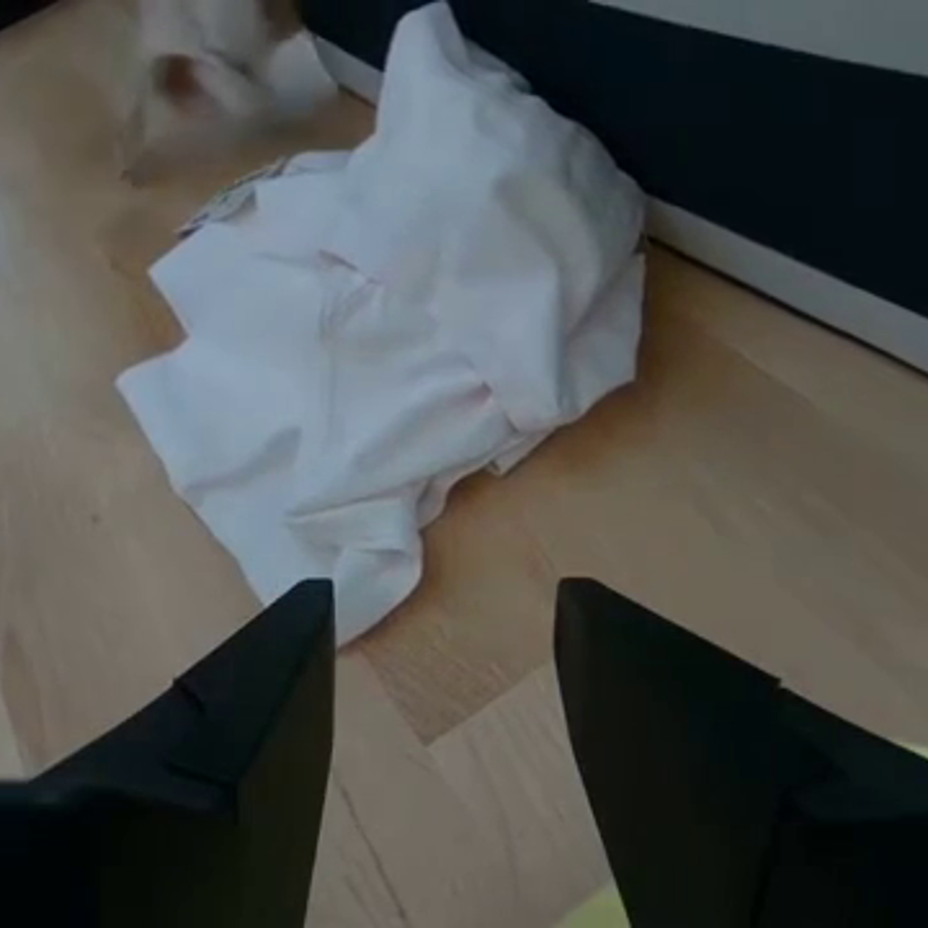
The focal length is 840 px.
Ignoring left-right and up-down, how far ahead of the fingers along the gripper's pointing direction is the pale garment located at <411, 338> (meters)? 0.115 meters.
